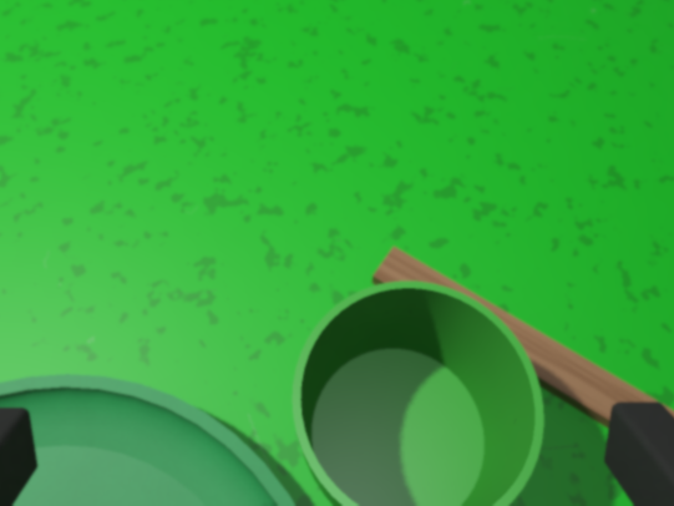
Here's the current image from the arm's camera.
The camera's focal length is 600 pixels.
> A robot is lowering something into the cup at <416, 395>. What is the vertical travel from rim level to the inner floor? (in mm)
36
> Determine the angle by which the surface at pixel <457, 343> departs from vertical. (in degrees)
3
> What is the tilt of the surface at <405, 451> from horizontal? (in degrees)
0
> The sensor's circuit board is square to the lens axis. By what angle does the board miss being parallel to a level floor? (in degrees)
27
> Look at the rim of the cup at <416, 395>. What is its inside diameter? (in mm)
44
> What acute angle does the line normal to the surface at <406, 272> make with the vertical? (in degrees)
0
